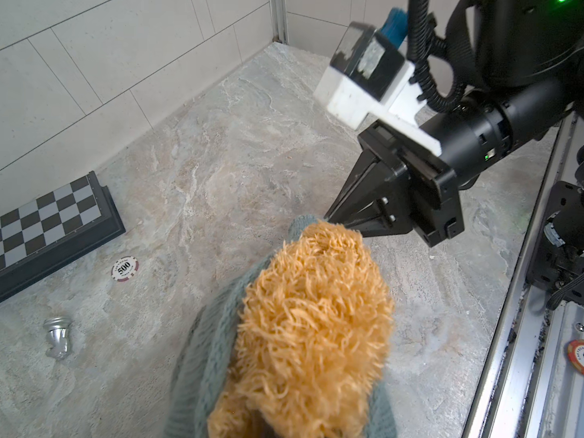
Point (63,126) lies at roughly 0.52 m from the camera.
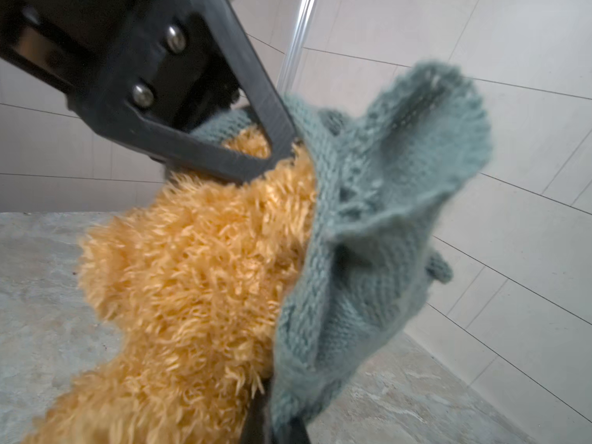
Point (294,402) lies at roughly 0.07 m from the camera.
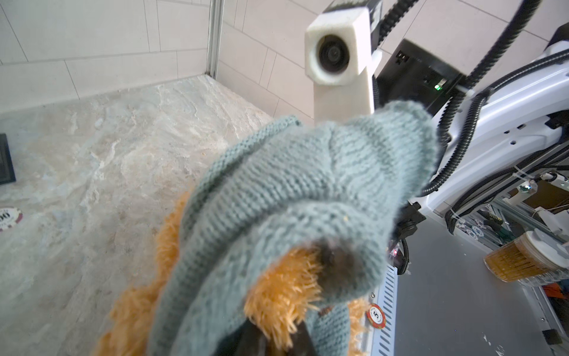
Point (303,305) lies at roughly 0.07 m from the camera.
